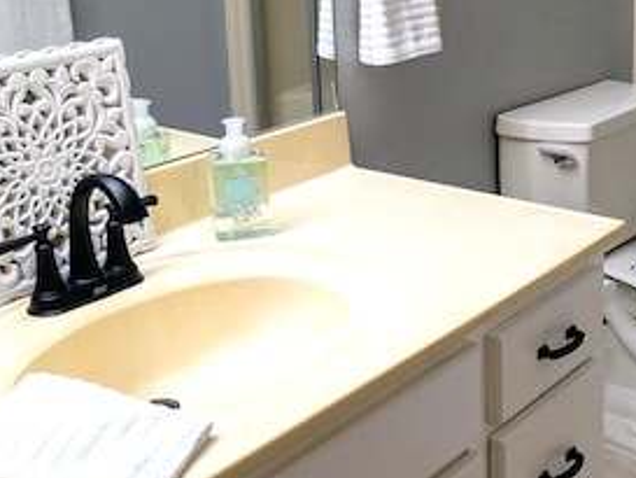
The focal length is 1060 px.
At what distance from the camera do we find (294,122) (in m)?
1.76

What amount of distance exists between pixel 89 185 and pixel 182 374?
0.26m

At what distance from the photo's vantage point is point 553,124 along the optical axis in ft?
7.02

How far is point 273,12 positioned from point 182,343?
0.58 meters

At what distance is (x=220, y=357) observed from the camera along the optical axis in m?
1.40

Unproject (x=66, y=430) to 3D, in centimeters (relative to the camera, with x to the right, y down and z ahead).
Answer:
(-21, 16, 97)

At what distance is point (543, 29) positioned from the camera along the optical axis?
2255 mm

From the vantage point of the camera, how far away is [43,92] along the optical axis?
1.34 m

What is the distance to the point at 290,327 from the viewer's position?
140cm

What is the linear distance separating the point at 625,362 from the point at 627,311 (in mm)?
125

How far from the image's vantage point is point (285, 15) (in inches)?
67.4

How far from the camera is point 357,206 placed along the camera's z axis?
164 centimetres

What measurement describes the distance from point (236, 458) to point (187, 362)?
0.41 metres

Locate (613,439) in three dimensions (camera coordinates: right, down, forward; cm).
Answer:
(69, 47, 245)

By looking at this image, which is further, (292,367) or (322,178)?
(322,178)

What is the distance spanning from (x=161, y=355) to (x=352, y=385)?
0.35 meters

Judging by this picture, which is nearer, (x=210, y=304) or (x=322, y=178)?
(x=210, y=304)

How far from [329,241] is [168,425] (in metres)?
0.55

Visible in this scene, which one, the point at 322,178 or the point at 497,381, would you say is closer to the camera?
the point at 497,381

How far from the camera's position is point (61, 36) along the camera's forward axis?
1384 mm

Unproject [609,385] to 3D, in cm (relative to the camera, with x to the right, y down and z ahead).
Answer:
(69, 35, 249)
